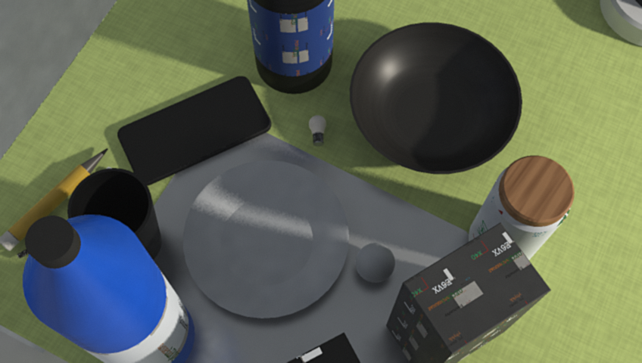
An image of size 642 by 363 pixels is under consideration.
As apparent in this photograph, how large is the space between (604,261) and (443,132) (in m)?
0.21

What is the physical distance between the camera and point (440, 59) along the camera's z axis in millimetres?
870

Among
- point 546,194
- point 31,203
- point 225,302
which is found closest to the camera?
point 546,194

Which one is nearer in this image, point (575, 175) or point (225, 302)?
point (225, 302)

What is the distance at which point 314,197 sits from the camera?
807mm

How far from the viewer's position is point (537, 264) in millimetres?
794

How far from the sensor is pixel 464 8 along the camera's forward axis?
2.998 feet

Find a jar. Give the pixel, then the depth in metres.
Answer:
(527, 202), 0.659 metres

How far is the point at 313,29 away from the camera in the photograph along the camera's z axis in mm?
761

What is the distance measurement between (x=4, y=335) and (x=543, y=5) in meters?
1.35

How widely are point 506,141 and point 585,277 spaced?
0.529ft

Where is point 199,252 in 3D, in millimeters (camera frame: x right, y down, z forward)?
(-124, 72, 783)

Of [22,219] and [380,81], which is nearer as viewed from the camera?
[22,219]

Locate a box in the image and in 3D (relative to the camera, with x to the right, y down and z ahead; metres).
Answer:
(465,299), at (0.114, 0.094, 0.609)

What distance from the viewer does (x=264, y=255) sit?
31.20 inches

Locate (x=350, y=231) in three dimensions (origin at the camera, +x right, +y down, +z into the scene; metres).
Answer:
(0.031, 0.053, 0.807)

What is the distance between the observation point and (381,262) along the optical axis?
754mm

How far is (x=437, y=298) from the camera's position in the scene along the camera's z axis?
0.61 metres

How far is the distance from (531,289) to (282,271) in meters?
0.27
